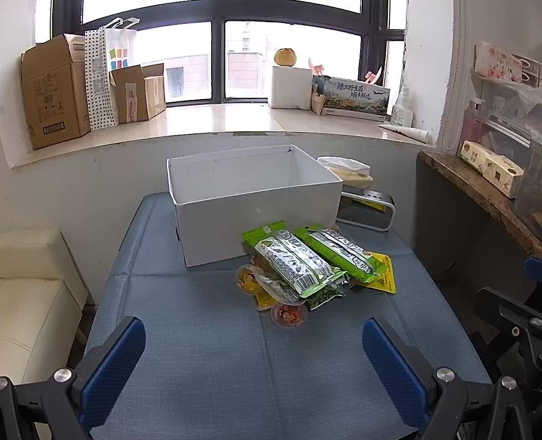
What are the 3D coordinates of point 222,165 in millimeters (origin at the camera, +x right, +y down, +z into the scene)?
(-103, -120, 559)

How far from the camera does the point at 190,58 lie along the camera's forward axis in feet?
3.245

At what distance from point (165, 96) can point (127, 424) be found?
48.44 inches

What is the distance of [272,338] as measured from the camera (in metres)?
0.317

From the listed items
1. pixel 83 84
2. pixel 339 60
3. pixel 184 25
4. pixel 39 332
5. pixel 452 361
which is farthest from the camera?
pixel 339 60

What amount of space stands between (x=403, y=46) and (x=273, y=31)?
575 mm

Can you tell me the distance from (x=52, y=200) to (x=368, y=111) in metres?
1.214

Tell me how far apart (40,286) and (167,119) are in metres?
0.735

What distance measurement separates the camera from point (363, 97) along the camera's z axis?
0.942 m

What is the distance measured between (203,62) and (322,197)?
0.956 meters

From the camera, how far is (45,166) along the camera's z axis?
56.9 cm

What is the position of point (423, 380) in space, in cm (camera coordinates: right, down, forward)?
(5.0, 4.9, 6.2)

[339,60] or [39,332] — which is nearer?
[39,332]

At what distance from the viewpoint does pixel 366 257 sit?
39.1 centimetres

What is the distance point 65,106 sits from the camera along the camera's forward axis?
2.055ft

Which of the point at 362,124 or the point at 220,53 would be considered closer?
the point at 362,124

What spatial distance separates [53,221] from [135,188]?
0.355 metres

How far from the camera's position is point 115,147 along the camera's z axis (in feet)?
1.994

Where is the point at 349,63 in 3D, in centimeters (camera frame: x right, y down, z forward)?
(39.6, -78.2, 110.7)

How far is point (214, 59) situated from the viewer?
0.991 m

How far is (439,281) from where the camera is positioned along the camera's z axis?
119.3 cm

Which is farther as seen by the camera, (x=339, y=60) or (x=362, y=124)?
(x=339, y=60)

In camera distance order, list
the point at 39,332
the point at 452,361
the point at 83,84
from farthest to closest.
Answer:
1. the point at 83,84
2. the point at 39,332
3. the point at 452,361
